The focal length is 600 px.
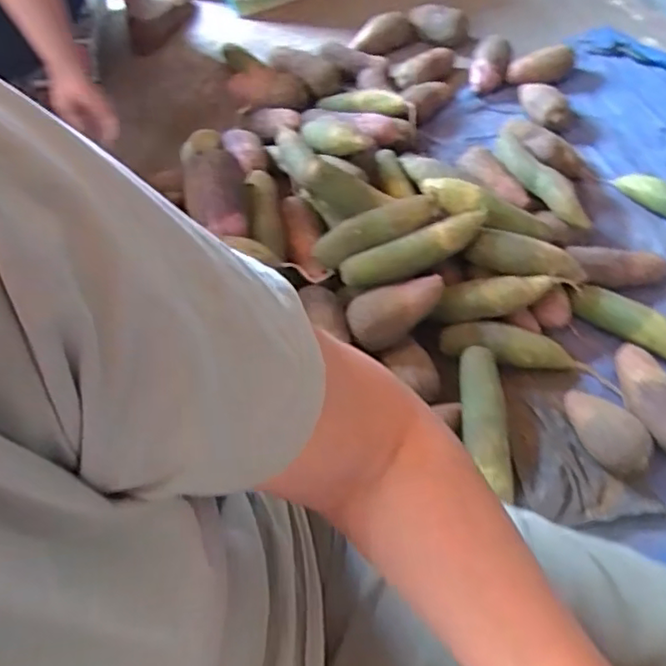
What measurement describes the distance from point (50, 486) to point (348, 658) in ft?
0.932

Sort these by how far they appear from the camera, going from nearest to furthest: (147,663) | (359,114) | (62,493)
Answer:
(62,493)
(147,663)
(359,114)

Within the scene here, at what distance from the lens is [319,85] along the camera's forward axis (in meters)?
1.149

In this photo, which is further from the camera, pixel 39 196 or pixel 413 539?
pixel 413 539

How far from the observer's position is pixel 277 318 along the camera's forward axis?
0.803 ft

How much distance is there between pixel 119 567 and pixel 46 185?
12.7 centimetres

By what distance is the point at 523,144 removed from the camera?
0.958 m

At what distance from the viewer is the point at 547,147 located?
940 mm

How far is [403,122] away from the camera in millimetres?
1051

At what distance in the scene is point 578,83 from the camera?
1137 millimetres

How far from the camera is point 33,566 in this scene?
19.3 cm

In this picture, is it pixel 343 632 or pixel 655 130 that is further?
pixel 655 130

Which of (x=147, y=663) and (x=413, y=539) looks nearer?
(x=147, y=663)

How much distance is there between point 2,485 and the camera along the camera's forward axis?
17.6 cm

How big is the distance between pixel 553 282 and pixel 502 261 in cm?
7.9

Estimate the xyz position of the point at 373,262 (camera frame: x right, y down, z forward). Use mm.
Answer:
(62, -102, 813)

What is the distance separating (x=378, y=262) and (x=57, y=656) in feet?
2.150

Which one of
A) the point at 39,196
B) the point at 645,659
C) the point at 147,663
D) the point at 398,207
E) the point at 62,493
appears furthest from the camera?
the point at 398,207

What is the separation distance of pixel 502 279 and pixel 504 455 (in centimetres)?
24.0

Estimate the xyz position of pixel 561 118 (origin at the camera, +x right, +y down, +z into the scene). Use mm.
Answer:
(440, -414, 1057)

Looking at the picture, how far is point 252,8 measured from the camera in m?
1.305

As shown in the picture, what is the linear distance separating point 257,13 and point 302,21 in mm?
116

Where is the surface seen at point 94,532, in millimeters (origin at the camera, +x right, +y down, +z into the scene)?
(-70, 58, 209)
